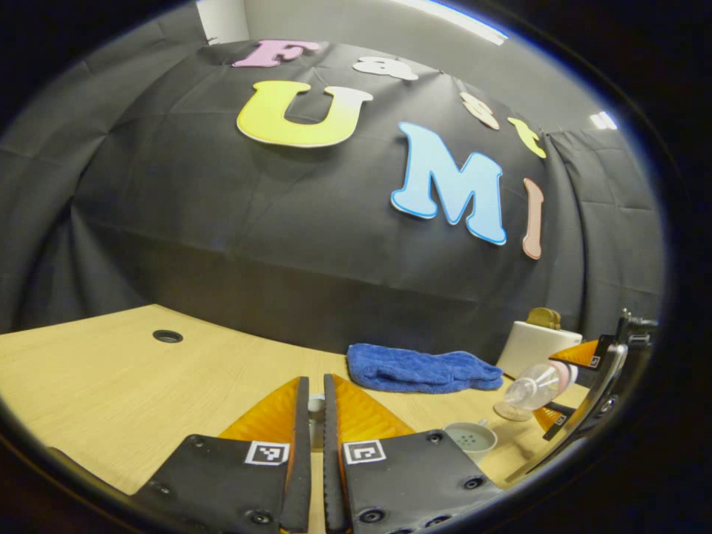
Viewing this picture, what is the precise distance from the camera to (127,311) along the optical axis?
308 millimetres

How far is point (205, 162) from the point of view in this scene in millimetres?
432

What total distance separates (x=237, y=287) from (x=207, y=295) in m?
0.080

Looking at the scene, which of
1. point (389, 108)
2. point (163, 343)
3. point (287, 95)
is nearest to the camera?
point (163, 343)

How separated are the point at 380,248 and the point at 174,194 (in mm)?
511

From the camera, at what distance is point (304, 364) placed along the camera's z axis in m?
0.399

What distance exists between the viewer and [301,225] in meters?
0.494

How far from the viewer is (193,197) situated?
42.9cm

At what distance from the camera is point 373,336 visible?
0.534 meters

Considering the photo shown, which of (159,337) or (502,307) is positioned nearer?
(159,337)

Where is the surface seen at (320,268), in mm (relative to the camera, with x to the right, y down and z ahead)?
(-75, 3, 504)

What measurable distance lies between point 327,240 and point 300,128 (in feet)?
1.100

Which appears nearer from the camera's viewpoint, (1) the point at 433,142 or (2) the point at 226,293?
(2) the point at 226,293

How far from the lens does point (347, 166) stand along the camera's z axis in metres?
0.520

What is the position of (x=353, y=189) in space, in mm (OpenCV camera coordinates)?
(-1, -202, 521)

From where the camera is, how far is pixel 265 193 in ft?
1.556

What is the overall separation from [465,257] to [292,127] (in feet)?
1.889
